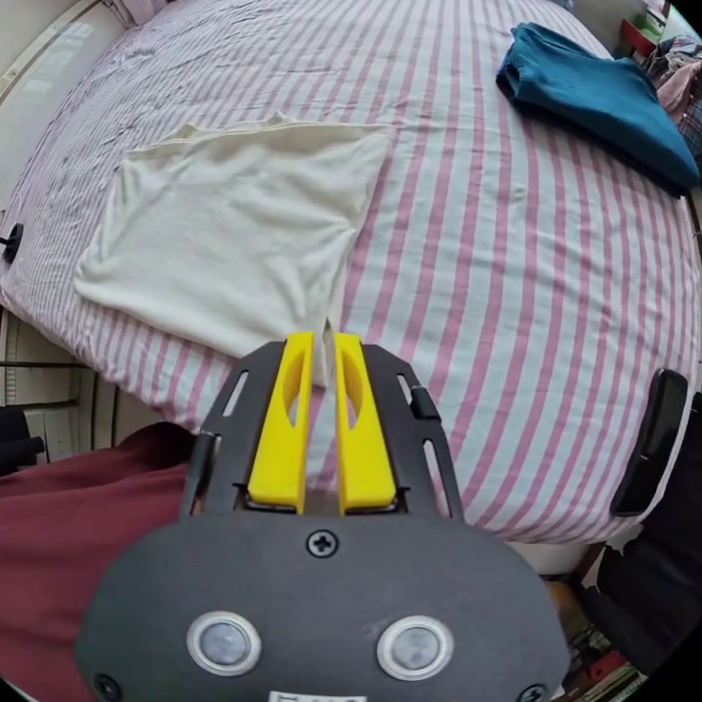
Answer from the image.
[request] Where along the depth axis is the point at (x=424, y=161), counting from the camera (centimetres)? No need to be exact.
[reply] 25 centimetres
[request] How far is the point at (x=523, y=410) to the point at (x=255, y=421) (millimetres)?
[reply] 239 millimetres
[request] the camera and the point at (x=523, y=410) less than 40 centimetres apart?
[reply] yep
